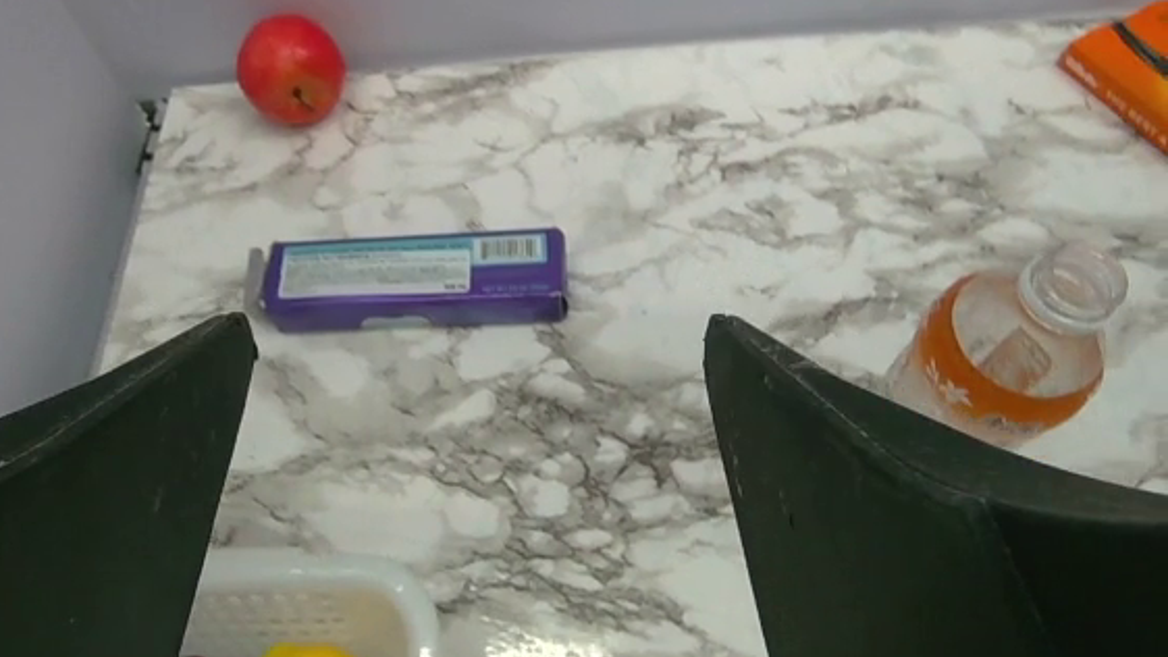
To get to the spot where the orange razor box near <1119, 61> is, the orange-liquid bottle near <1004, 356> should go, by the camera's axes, 25cm to the right, 17cm up and 27cm forward.
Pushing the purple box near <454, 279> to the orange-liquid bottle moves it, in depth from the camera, closer
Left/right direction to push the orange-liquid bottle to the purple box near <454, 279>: left.
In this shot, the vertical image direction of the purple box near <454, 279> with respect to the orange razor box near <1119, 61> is down.
